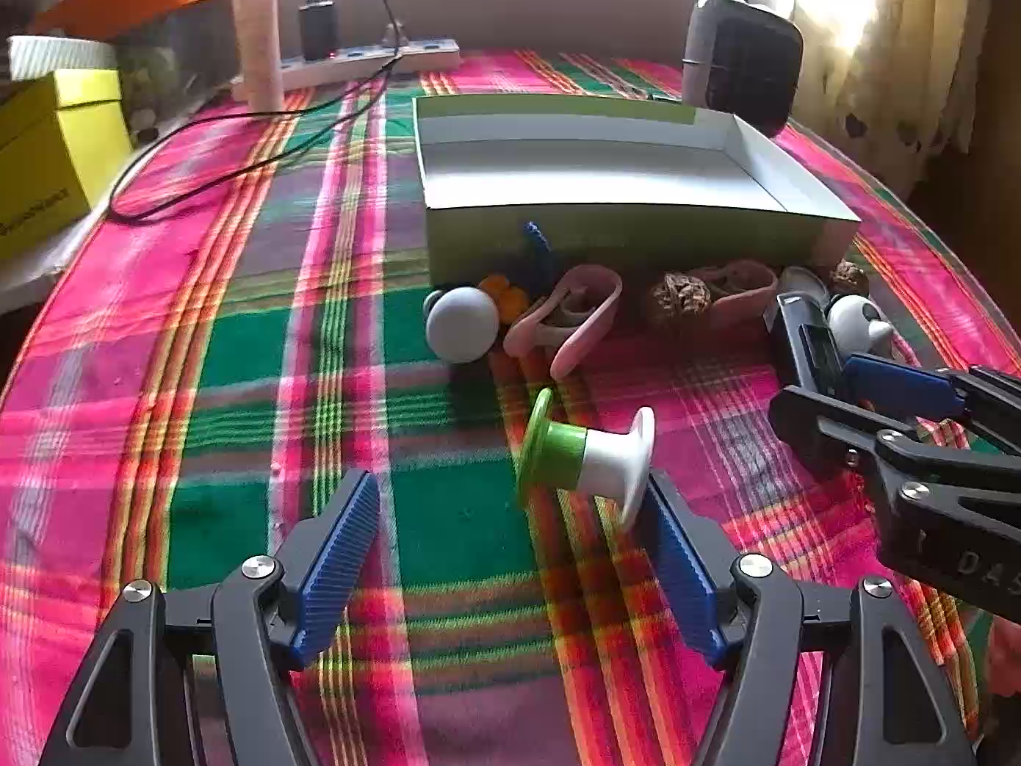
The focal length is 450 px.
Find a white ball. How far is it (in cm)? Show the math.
Pixel: (458, 318)
Opposite edges: (455, 288), (468, 362)
Apparent size = √((468 - 455)² + (362 - 288)²) = 75 px
Real size ≈ 2.5 cm
Distance = focal length × real size / apparent size = 450 × 2.5 / 75 = 15.0 cm
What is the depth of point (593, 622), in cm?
10.3
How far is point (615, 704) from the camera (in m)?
0.087
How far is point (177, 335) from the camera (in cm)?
15.7
